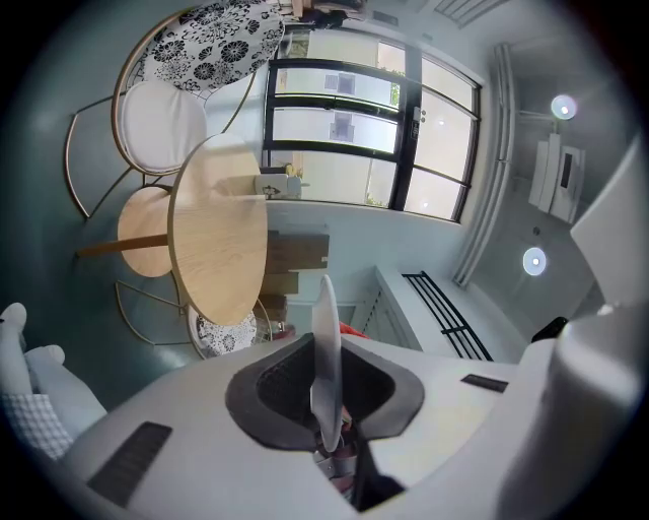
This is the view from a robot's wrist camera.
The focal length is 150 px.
What's the range from the camera to the spot at pixel (x=341, y=278)? Answer: Roughly 3.09 meters
Is the spot at pixel (x=278, y=247) farther from the camera than the spot at pixel (x=344, y=259), or is it the other way around? Answer: The spot at pixel (x=344, y=259)
How much distance separates the camera from the spot at pixel (x=333, y=240)? Answer: Roughly 2.67 meters
